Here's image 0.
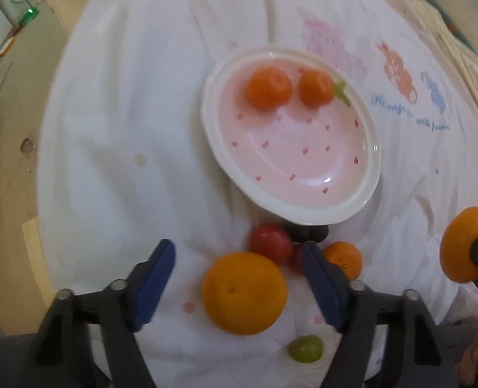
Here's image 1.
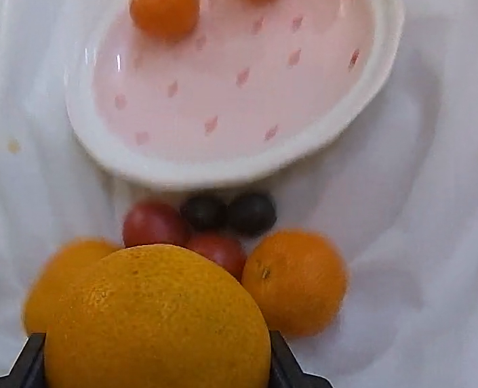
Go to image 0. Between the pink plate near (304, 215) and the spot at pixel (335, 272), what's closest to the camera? the spot at pixel (335, 272)
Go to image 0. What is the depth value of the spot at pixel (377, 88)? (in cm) ~23.0 cm
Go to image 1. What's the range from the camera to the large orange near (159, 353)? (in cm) ~8.1 cm
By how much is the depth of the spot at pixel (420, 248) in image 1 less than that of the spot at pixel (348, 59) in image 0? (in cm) 7.2 cm
